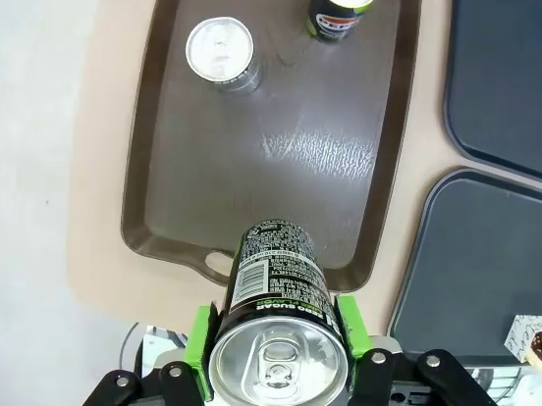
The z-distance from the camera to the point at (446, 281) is 40.7 centimeters.
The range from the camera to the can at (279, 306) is 11.8 centimeters.
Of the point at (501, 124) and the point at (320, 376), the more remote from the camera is the point at (501, 124).
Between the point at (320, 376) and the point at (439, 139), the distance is 34.4 centimeters.
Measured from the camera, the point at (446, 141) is 37.7 centimeters away.
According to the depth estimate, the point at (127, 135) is 38.6 centimeters from the camera.
